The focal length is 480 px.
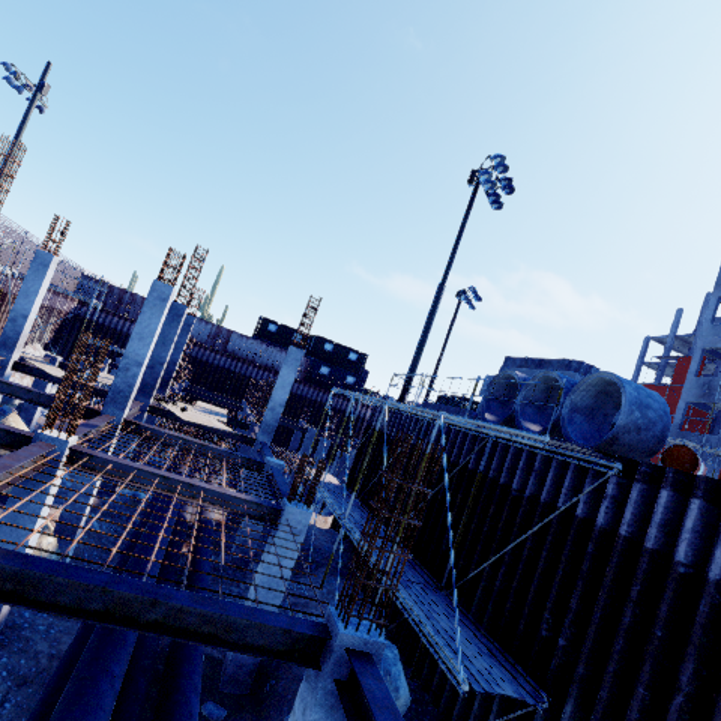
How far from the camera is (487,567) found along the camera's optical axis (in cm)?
1035

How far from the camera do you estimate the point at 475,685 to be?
7.31 meters

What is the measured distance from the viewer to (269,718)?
360 inches

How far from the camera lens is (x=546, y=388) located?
12377 mm

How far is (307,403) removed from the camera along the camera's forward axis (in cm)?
4517

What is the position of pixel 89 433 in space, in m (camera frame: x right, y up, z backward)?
(-6.77, -1.84, -11.87)

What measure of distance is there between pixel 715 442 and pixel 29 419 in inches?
1558

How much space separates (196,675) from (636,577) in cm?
740

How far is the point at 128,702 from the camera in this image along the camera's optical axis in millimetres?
6993

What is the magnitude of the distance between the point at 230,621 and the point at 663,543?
616 cm

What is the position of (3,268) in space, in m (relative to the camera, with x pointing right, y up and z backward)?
(-17.65, 4.53, -23.65)

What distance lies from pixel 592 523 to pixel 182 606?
6865mm

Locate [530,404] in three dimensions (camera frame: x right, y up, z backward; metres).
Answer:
(4.41, -1.17, -12.49)

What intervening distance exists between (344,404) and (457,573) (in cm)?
3513

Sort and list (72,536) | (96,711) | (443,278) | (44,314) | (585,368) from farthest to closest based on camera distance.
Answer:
(44,314)
(443,278)
(585,368)
(72,536)
(96,711)

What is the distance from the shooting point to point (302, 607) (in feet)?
44.0

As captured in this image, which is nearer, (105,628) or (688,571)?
(688,571)

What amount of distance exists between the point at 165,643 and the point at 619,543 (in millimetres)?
9359

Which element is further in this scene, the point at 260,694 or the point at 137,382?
the point at 137,382

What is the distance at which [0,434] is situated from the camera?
8991 mm

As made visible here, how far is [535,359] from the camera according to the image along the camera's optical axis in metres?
18.6

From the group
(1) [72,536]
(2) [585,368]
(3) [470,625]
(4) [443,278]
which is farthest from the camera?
(4) [443,278]

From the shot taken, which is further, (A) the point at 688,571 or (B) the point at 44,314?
(B) the point at 44,314
